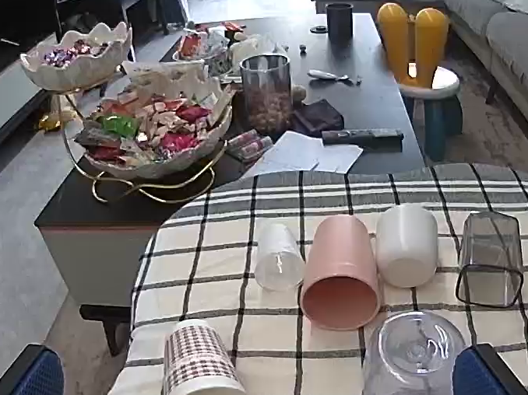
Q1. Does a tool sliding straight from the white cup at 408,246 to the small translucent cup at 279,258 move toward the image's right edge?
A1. no

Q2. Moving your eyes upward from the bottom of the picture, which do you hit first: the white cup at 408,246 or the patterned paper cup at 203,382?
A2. the patterned paper cup

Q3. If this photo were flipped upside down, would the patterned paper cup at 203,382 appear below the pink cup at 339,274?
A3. no

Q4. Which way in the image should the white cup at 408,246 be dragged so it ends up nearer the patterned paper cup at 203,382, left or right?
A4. left

